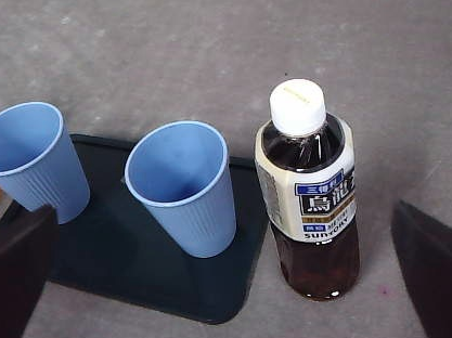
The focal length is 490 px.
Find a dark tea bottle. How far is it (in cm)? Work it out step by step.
Position in the image: (304, 151)
Endpoints: (262, 192), (353, 187)
Size in pixels = √((353 − 262)² + (192 − 187)²) = 91 px
Physical size ≈ 5.6 cm
Depth = focal length × physical size ÷ size in pixels = 490 × 5.6 ÷ 91 = 30.2 cm
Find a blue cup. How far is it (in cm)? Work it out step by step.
Position in the image: (22, 148)
Endpoints: (10, 195), (65, 127)
Size in pixels = √((65 − 10)² + (195 − 127)²) = 87 px
Physical size ≈ 7.6 cm
Depth = focal length × physical size ÷ size in pixels = 490 × 7.6 ÷ 87 = 42.8 cm
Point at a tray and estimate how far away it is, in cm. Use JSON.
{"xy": [113, 251], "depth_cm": 45.5}
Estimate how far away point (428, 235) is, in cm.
10.2
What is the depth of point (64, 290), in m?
0.443
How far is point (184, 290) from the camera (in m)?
0.419
